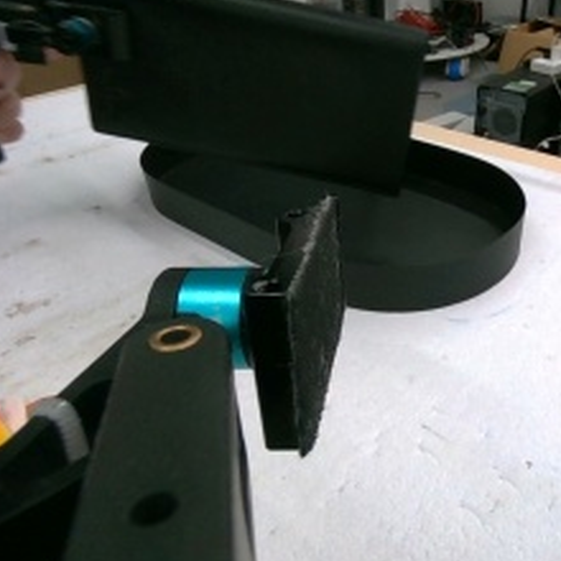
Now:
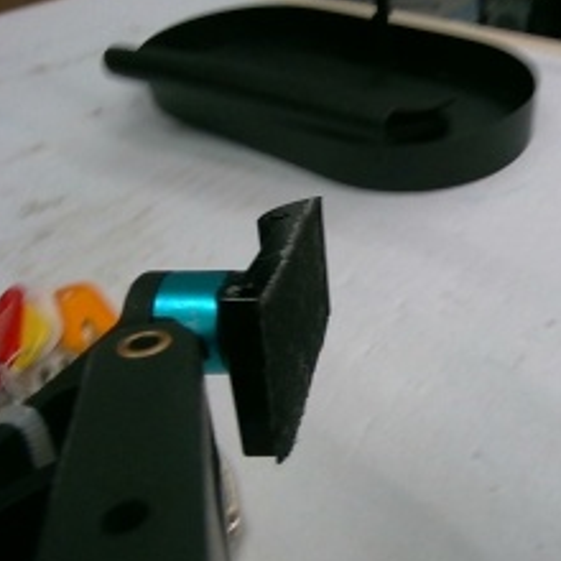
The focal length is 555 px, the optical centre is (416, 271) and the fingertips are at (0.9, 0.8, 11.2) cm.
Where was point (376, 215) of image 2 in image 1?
[361, 333]
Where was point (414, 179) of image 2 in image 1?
[400, 296]
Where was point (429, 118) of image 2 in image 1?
[420, 234]
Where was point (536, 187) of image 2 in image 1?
[521, 310]
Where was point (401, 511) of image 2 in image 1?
out of view
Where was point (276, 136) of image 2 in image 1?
[267, 247]
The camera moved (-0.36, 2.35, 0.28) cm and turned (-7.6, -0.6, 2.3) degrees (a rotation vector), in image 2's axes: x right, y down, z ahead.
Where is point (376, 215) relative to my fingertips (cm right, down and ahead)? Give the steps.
In image 1: (361, 333)
Lens distortion: small
Without the rotation = (361, 333) rotated by (7.6, 0.6, -2.3) degrees = (368, 261)
Parallax in y = 261 - 215 = 46 px
Pixels from centre = 261 - 271 = -10 px
Depth = (focal length · move down - pixels from centre · move ahead) / parallax = (555 · 2.35 - (-10) · 0.28) / 46 = (1304.25 - (-2.8)) / 46 = 1307.05 / 46 = 28.4 cm
Right of the camera = (x - centre x) · depth / focal length = (376 - 416) · 28.4 / 555 = -2.0 cm
Down from the camera = (y - centre y) · depth / focal length = (215 - 271) · 28.4 / 555 = -2.9 cm
Offset = (right, down, depth) - fingertips = (-2.0, -2.9, 28.4) - (0.9, 0.8, 11.2) = (-2.9, -3.7, 17.2) cm
Between the fingers? no
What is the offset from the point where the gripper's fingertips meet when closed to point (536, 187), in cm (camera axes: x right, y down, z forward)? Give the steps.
In image 1: (521, 310)
Lens distortion: small
Without the rotation = (521, 310) rotated by (7.6, 0.6, -2.3) degrees = (527, 232)
Parallax in y = 232 - 187 = 45 px
Pixels from centre = 232 - 271 = -39 px
Depth = (focal length · move down - pixels from centre · move ahead) / parallax = (555 · 2.35 - (-39) · 0.28) / 45 = (1304.25 - (-10.92)) / 45 = 1315.17 / 45 = 29.2 cm
Right of the camera = (x - centre x) · depth / focal length = (536 - 416) · 29.2 / 555 = 6.3 cm
Down from the camera = (y - centre y) · depth / focal length = (187 - 271) · 29.2 / 555 = -4.4 cm
Offset = (right, down, depth) - fingertips = (6.3, -4.4, 29.2) - (0.9, 0.8, 11.2) = (5.4, -5.2, 18.0) cm
Between the fingers? no
